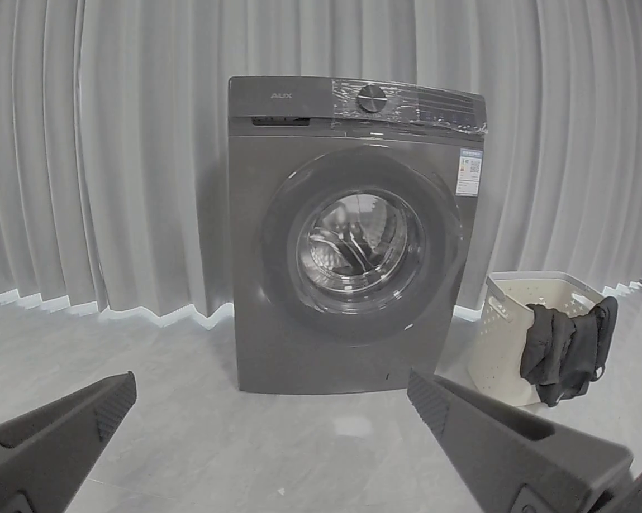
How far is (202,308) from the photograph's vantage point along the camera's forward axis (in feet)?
3.726

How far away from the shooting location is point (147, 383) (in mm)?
780

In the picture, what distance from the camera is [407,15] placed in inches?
33.74

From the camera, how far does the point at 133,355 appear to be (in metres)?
0.880

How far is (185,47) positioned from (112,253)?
0.846 metres

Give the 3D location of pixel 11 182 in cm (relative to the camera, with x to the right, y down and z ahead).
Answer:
(-135.0, -30.5, 80.6)

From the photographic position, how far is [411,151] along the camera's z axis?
61.7 centimetres

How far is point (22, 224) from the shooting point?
888 mm

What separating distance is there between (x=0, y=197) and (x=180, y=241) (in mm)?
926

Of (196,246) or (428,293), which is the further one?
(196,246)

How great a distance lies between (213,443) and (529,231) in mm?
1464

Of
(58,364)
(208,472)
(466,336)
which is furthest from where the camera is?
(466,336)

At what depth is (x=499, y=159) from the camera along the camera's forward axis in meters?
1.096

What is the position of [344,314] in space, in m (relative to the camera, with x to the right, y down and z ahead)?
(0.061, 0.147, 0.742)

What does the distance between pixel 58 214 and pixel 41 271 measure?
33.4 centimetres

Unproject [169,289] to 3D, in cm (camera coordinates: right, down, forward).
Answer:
(-61.2, 14.7, 108.6)

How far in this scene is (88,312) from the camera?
41.48 inches

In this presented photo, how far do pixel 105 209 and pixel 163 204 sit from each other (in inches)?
9.92

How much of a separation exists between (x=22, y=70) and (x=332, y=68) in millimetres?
1297

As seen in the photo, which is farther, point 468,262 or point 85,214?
point 468,262

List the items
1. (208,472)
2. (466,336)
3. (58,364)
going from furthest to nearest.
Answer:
(466,336), (58,364), (208,472)

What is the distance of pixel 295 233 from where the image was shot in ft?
2.145

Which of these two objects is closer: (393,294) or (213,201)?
(393,294)
